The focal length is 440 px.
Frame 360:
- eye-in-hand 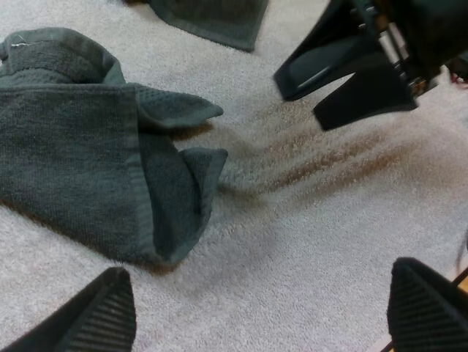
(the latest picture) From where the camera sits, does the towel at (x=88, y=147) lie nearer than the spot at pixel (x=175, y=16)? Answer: Yes
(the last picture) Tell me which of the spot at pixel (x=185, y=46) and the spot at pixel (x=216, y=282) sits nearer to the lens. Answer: The spot at pixel (x=216, y=282)
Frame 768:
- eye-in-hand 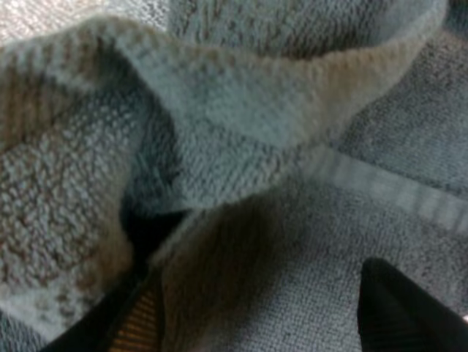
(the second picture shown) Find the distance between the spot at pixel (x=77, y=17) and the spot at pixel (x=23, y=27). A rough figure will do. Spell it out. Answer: Seventeen millimetres
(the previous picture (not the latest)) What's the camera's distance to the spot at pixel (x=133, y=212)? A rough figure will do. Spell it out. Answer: Three hundred fifty-five millimetres
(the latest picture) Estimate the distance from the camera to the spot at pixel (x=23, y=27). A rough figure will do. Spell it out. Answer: One hundred forty-four millimetres
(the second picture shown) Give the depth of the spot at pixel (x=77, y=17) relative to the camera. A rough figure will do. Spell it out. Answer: One hundred forty-five millimetres
